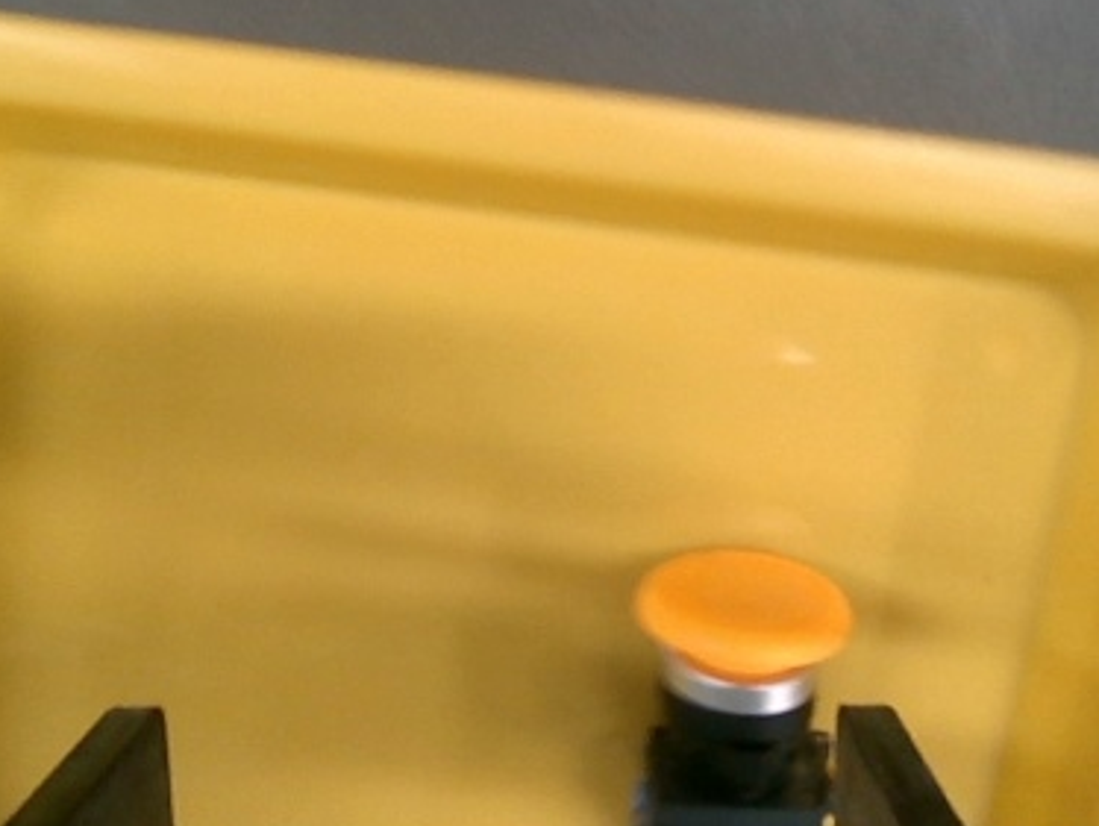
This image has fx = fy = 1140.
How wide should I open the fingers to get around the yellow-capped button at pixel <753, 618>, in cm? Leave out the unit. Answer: 3.7
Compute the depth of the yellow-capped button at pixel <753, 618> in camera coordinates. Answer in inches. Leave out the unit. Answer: 7.8
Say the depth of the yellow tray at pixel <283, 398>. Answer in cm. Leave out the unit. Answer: 22.6
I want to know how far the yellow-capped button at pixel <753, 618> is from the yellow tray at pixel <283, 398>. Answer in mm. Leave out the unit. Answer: 100
